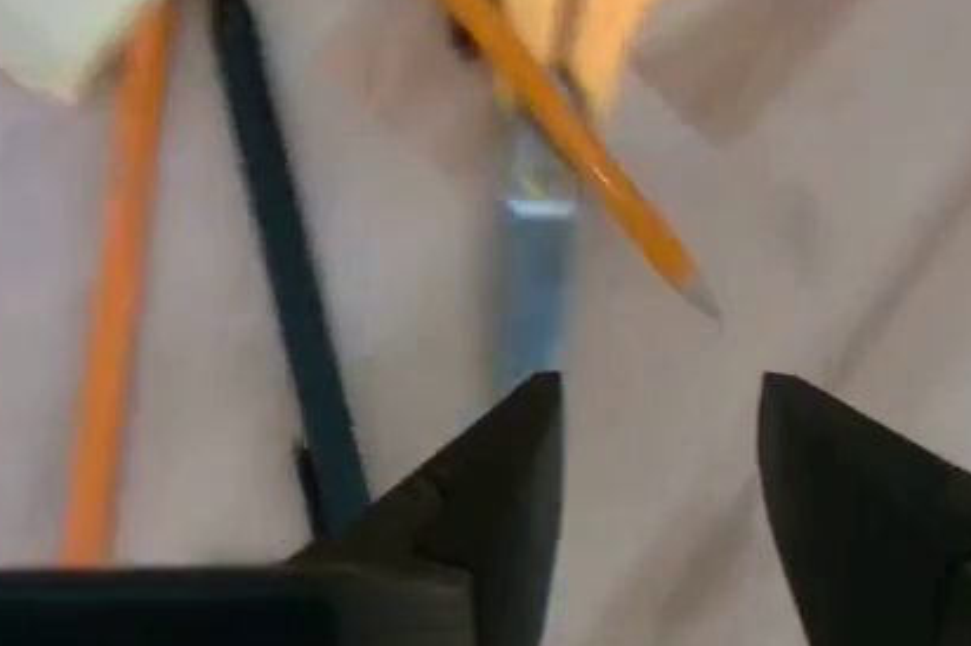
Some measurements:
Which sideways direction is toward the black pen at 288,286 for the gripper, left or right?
left

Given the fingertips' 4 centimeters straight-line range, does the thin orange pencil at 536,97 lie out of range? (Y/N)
Y

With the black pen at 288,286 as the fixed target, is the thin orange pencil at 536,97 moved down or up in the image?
down

